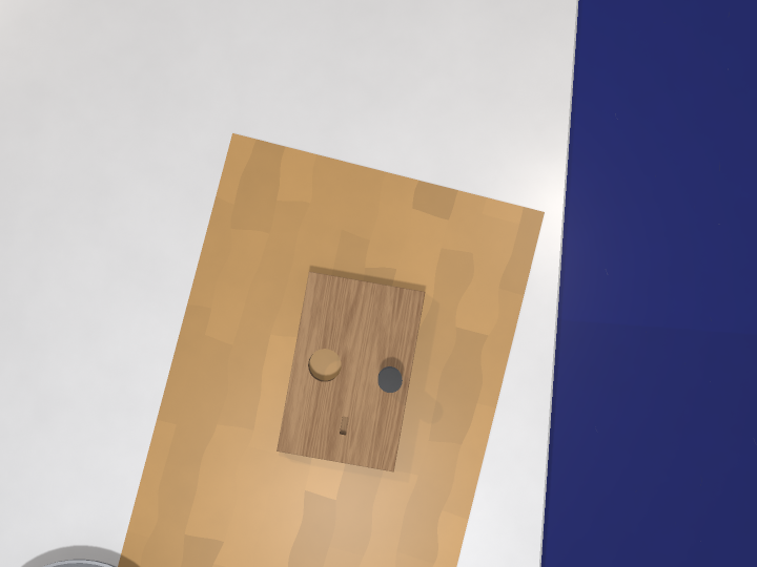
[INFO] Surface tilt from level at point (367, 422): 0 deg
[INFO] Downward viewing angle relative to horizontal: 88 deg
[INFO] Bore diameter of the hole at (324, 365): 3 centimetres
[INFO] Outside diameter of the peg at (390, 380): 2 centimetres
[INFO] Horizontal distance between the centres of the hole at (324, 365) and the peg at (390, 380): 5 centimetres
